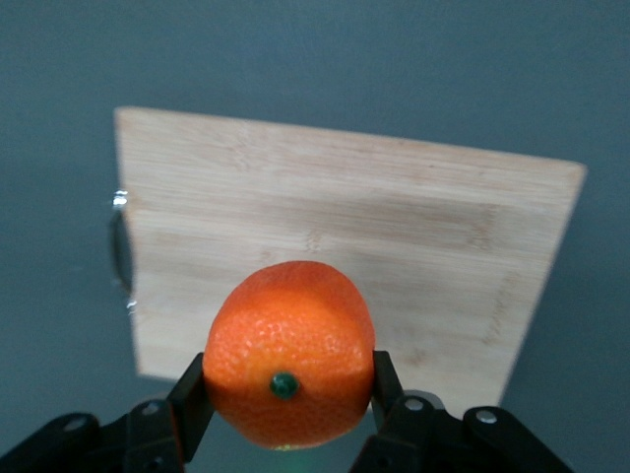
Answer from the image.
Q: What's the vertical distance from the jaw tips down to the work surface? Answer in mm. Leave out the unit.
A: 155
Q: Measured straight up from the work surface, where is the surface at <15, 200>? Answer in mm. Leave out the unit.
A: 0
